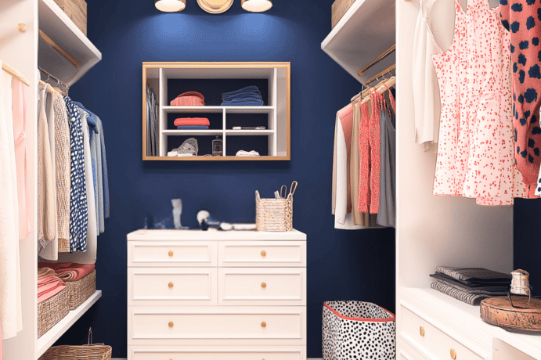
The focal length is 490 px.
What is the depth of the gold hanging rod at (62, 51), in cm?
270.5
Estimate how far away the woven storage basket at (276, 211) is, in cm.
298.8
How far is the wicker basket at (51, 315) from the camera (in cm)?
227.5
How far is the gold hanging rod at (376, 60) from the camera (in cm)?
283.8
